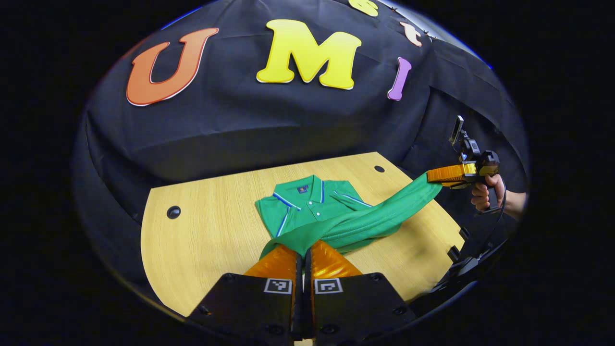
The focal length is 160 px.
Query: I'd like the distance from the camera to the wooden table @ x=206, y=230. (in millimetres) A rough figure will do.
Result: 327
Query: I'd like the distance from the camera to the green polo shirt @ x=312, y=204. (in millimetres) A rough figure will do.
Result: 455
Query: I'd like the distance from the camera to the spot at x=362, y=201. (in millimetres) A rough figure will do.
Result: 477
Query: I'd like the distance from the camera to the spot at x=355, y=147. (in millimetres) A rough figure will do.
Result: 700
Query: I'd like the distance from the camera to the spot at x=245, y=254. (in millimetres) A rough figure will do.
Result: 302
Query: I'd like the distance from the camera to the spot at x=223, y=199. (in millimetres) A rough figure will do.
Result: 425
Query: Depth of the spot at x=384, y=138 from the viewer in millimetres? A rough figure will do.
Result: 759
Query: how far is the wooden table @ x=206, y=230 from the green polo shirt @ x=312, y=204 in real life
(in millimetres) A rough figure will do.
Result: 322
